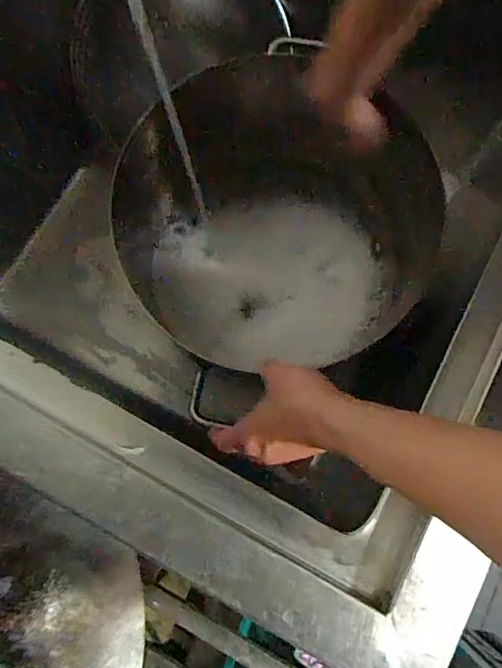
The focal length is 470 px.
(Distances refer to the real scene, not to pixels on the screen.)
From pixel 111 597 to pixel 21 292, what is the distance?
404mm

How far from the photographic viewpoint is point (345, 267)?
2.077ft

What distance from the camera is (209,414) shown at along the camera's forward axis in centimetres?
44.9

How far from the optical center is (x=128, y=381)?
62.0 cm

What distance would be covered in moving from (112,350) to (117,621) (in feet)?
1.06

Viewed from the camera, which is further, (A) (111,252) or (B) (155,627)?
(A) (111,252)

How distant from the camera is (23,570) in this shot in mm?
372

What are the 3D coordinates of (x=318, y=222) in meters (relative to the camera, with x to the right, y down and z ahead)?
(0.093, -0.153, 0.646)

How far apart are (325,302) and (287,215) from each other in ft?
0.44

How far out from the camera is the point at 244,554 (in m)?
0.31

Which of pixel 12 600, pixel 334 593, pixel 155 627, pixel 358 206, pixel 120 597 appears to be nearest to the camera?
pixel 334 593

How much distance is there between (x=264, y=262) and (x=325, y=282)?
0.286 feet

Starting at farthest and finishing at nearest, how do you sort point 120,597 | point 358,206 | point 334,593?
point 358,206, point 120,597, point 334,593

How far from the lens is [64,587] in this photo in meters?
0.38

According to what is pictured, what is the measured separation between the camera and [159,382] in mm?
625

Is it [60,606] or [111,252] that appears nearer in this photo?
[60,606]

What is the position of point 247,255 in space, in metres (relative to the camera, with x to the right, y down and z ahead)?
(-0.005, -0.109, 0.649)

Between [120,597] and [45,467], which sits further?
[120,597]

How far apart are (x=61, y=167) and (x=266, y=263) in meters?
0.30

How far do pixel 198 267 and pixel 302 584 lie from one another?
431 millimetres

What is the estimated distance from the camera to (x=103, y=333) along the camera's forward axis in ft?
2.10

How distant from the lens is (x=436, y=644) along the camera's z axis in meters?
0.30

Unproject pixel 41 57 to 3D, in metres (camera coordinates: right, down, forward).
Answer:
(-0.234, -0.309, 0.527)
